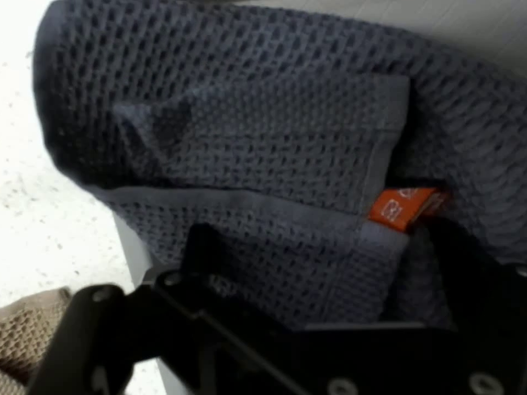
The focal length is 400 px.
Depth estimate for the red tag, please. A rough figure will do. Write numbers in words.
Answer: Thirteen centimetres
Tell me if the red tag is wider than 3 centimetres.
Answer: No
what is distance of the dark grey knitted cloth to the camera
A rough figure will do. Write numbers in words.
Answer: Thirteen centimetres
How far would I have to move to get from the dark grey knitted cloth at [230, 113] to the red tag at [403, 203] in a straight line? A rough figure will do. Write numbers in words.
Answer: Six centimetres
